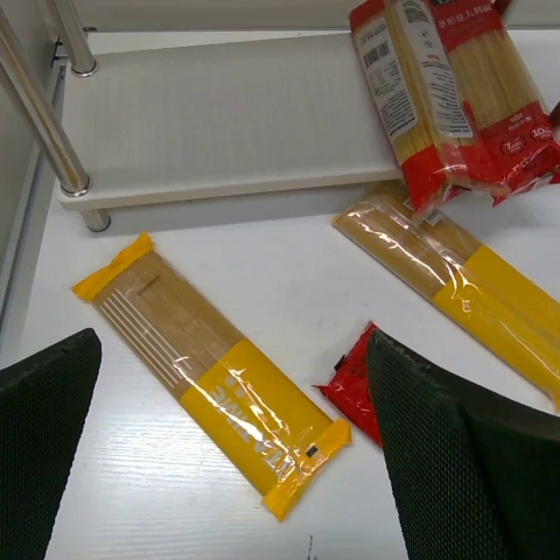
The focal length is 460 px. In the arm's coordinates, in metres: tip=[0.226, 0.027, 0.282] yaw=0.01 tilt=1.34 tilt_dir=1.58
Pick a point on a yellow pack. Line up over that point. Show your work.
Yellow pack: pixel (260, 419)
Going straight down, the gripper lands at: (242, 442)
Error right in the picture ≈ 0.014 m
Error up in the picture ≈ 0.018 m
Picture right, in the arm's axes = (cos(yaw), sin(yaw)) = (cos(0.01), sin(0.01)) = (1.000, 0.010)
Picture up, in the arm's axes = (-sin(yaw), cos(yaw)) = (-0.010, 1.000)
Move = error right × picture right + error up × picture up = 0.014 × (1.000, 0.010) + 0.018 × (-0.010, 1.000) = (0.014, 0.018) m
New position = tip + move = (0.226, 0.027) + (0.014, 0.018) = (0.240, 0.045) m
Length of the move = √(0.014² + 0.018²) = 0.023 m
Lined up already (within 0.02 m)? 0.023 ≥ 0.02, so no
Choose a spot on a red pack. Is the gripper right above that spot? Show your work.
Red pack: pixel (348, 391)
Going straight down, the gripper lands at: (242, 442)
Error right in the picture ≈ 0.090 m
Error up in the picture ≈ 0.042 m
Picture right, in the arm's axes = (cos(yaw), sin(yaw)) = (cos(0.01), sin(0.01)) = (1.000, 0.010)
Picture up, in the arm's axes = (-sin(yaw), cos(yaw)) = (-0.010, 1.000)
Move = error right × picture right + error up × picture up = 0.090 × (1.000, 0.010) + 0.042 × (-0.010, 1.000) = (0.090, 0.043) m
New position = tip + move = (0.226, 0.027) + (0.090, 0.043) = (0.316, 0.070) m
Length of the move = √(0.090² + 0.043²) = 0.100 m
Lined up (within 0.02 m)? 0.100 ≥ 0.02, so no
